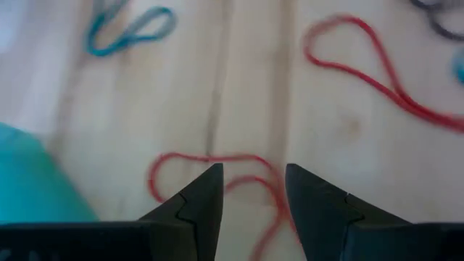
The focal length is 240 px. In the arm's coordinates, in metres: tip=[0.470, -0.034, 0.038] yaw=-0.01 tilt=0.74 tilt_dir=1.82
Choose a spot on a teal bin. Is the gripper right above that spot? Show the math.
Teal bin: at (40, 199)
Spot straight below the gripper: (261, 180)
Gap right in the image ~ -0.136 m
Gap up in the image ~ -0.008 m
Image right, in the arm's axes = (cos(yaw), sin(yaw)) = (cos(-0.01), sin(-0.01)) = (1.000, -0.010)
Image up, in the arm's axes = (-sin(yaw), cos(yaw)) = (0.010, 1.000)
Move = gap right * image right + gap up * image up = -0.136 * (1.000, -0.010) + (-0.008) * (0.010, 1.000) = (-0.136, -0.007) m
Goal = tip + move = (0.470, -0.034) + (-0.136, -0.007) = (0.334, -0.041) m
Distance to move = sqrt((-0.136)**2 + (-0.007)**2) = 0.136 m
Lined up (within 0.02 m)? 0.136 >= 0.02, so no
